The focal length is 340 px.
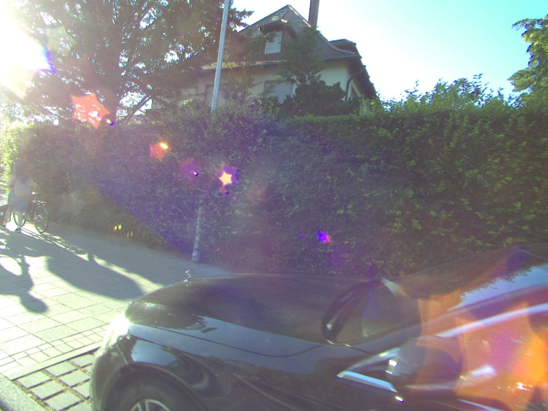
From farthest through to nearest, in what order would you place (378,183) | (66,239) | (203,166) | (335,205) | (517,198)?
1. (66,239)
2. (203,166)
3. (335,205)
4. (378,183)
5. (517,198)

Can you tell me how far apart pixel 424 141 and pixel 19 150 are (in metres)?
11.4

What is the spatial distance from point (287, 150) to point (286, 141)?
1481 mm

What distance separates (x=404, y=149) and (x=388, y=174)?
40cm

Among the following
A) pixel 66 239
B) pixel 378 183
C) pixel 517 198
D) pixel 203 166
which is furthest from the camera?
pixel 66 239

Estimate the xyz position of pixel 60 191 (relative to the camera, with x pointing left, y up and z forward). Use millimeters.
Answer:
(6149, 380, 9470)

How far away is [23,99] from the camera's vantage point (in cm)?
1243

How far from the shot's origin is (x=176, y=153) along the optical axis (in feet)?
23.6

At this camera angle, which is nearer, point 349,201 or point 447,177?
point 447,177

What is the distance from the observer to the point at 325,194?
5.63m

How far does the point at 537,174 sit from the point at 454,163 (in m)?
0.90

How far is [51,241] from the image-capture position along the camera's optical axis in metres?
7.44

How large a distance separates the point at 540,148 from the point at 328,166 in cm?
268

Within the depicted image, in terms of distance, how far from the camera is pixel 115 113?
1124cm

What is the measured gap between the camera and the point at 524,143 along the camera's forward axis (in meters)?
4.36

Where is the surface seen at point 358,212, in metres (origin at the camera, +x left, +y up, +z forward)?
(-1.31, -0.11, 5.33)

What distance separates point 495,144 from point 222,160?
445 cm

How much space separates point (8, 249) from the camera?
6.29 m

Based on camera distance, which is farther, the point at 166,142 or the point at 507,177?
the point at 166,142

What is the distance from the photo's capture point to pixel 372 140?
530 cm

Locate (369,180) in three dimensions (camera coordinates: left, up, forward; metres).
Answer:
(-1.46, 0.37, 5.25)

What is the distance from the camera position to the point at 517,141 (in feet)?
14.2
